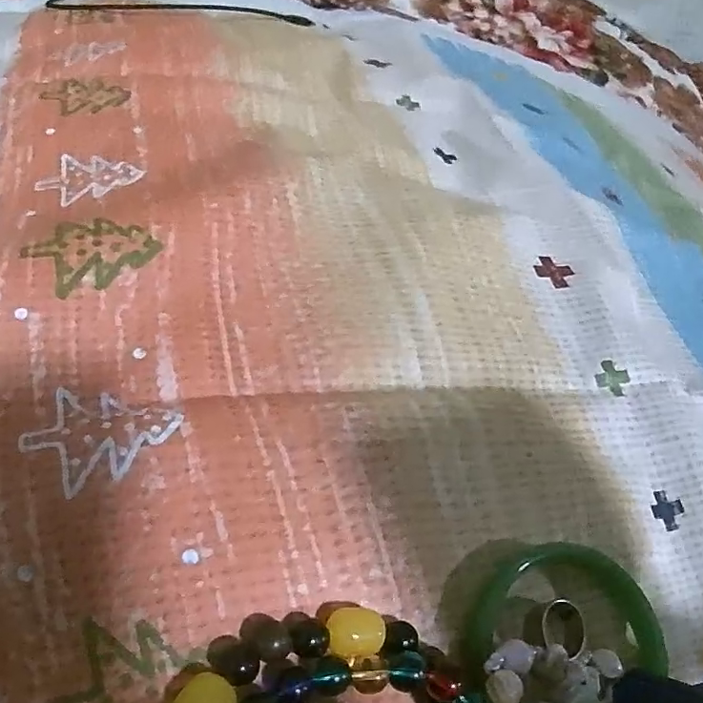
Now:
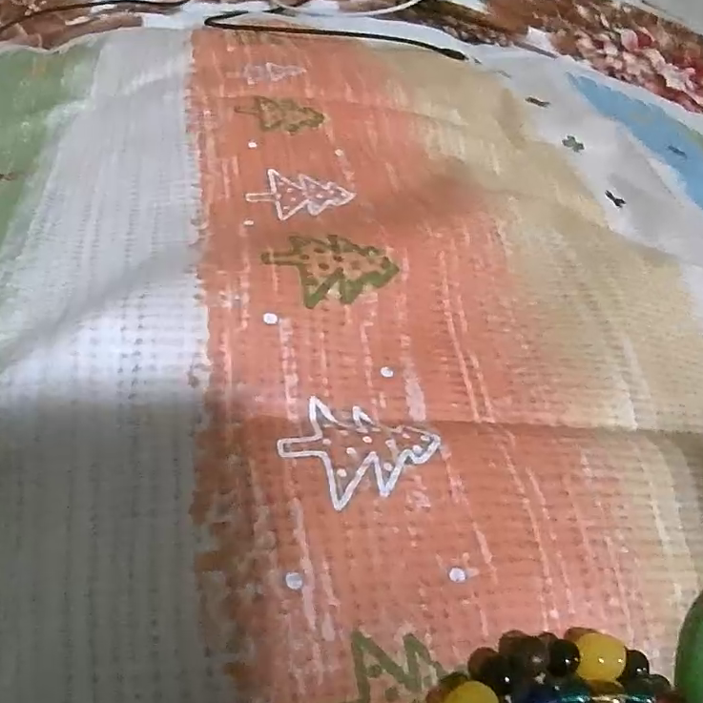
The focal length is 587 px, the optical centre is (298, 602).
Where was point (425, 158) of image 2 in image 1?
[234, 127]
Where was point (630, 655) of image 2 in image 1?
[392, 628]
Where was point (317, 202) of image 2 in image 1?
[103, 184]
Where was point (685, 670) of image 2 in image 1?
[468, 638]
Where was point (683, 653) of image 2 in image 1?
[466, 621]
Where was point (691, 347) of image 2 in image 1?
[502, 299]
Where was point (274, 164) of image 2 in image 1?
[68, 149]
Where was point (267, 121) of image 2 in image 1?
[70, 104]
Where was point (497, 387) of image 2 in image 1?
[262, 357]
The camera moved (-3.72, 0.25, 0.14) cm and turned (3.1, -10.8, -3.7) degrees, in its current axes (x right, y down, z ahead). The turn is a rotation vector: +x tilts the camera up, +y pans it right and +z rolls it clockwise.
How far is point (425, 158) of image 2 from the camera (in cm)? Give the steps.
Same point in image 1: (234, 127)
Lens distortion: too large to triangulate
Estimated depth: about 21.3 cm
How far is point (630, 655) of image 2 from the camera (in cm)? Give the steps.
Same point in image 1: (392, 628)
Lens distortion: too large to triangulate
Estimated depth: about 13.5 cm
